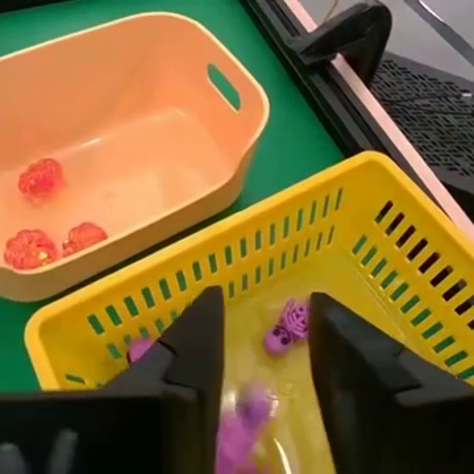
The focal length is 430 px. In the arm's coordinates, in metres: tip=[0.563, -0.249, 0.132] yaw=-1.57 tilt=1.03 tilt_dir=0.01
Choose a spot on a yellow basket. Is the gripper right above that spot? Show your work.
Yellow basket: at (435, 283)
Where the gripper would land: (251, 415)
Error right in the image ≈ 0.076 m
Error up in the image ≈ 0.042 m
Image right, in the arm's axes = (cos(yaw), sin(yaw)) = (cos(-1.57), sin(-1.57)) = (0.001, -1.000)
Image up, in the arm's axes = (-sin(yaw), cos(yaw)) = (1.000, 0.001)
Move = error right * image right + error up * image up = 0.076 * (0.001, -1.000) + 0.042 * (1.000, 0.001) = (0.042, -0.076) m
Target = tip + move = (0.563, -0.249) + (0.042, -0.076) = (0.605, -0.325) m
Length of the move = sqrt(0.042^2 + (-0.076)^2) = 0.087 m
Lined up (within 0.02 m)? 0.087 >= 0.02, so no
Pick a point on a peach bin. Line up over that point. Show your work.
Peach bin: at (67, 80)
Where the gripper would land: (251, 415)
Error right in the image ≈ -0.093 m
Error up in the image ≈ 0.147 m
Image right, in the arm's axes = (cos(yaw), sin(yaw)) = (cos(-1.57), sin(-1.57)) = (0.001, -1.000)
Image up, in the arm's axes = (-sin(yaw), cos(yaw)) = (1.000, 0.001)
Move = error right * image right + error up * image up = -0.093 * (0.001, -1.000) + 0.147 * (1.000, 0.001) = (0.147, 0.093) m
Target = tip + move = (0.563, -0.249) + (0.147, 0.093) = (0.710, -0.156) m
Length of the move = sqrt(0.147^2 + 0.093^2) = 0.174 m
Already lined up (within 0.02 m)? 0.174 >= 0.02, so no
